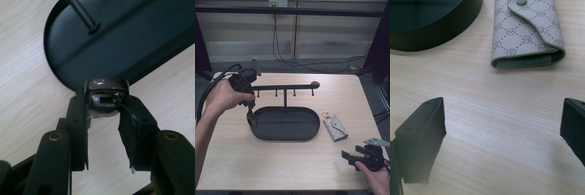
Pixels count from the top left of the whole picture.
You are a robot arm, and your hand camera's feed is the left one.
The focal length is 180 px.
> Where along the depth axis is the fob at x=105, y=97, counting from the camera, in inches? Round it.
roughly 4 in
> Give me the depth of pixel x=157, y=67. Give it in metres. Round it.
roughly 0.29 m
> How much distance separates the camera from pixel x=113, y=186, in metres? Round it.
roughly 0.32 m
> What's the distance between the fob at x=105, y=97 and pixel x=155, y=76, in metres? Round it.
roughly 0.22 m
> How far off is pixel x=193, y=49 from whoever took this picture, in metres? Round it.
roughly 0.29 m
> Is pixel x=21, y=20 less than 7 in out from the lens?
no
